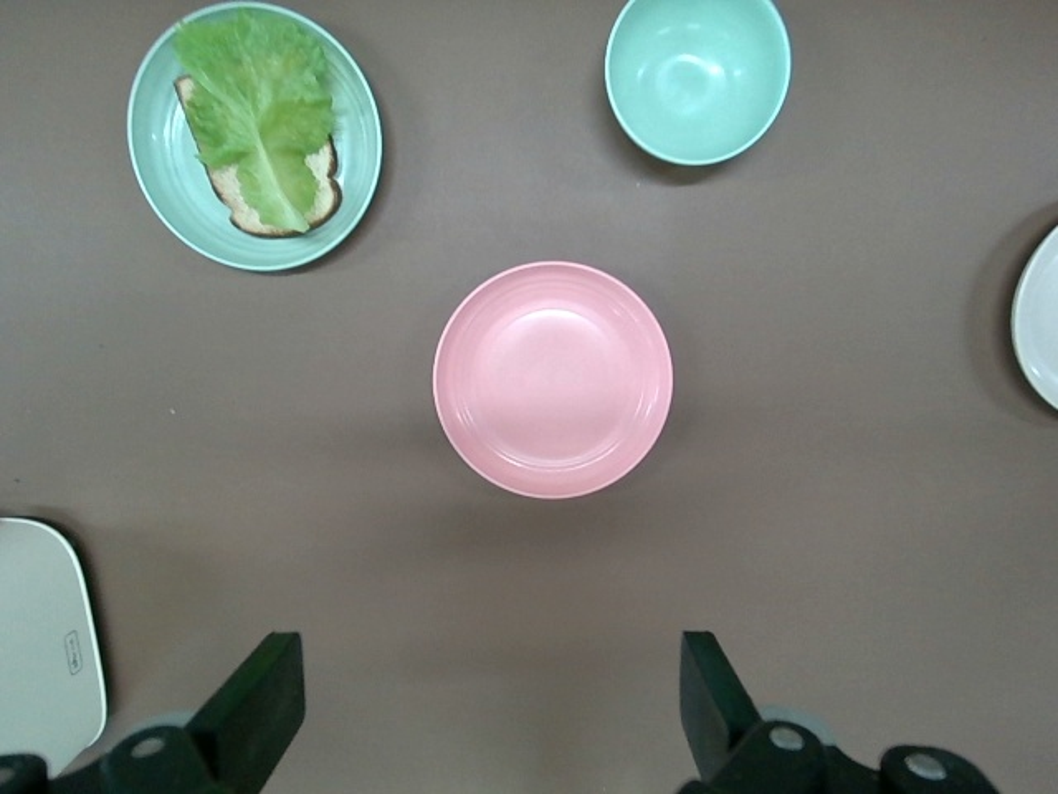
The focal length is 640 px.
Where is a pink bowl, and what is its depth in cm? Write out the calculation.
Pixel: (552, 364)
Opposite edges: (433, 379), (671, 379)
Span in the image = 671 - 433 = 238 px
True span ~ 19.7 cm
Distance from the camera = focal length * true span / span in the image = 640 * 19.7 / 238 = 53.0 cm
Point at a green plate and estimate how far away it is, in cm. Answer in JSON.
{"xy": [171, 174], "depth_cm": 51.5}
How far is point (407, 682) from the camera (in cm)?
60.4
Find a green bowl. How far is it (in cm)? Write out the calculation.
Pixel: (696, 66)
Opposite edges: (605, 82), (787, 82)
Span in the image = 787 - 605 = 182 px
True span ~ 13.3 cm
Distance from the camera = focal length * true span / span in the image = 640 * 13.3 / 182 = 46.8 cm
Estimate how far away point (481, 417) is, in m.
0.551
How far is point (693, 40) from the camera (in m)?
0.493
